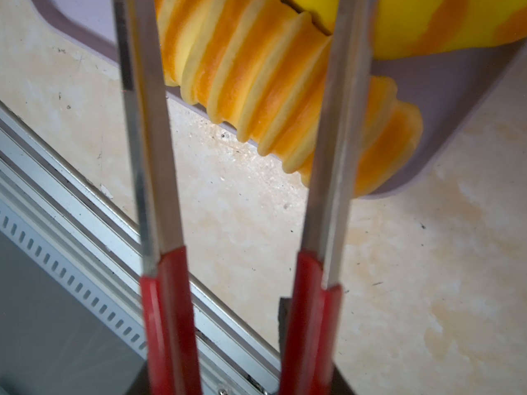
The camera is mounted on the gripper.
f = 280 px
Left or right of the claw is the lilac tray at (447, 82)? right
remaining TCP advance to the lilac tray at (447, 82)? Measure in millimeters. 81 millimeters
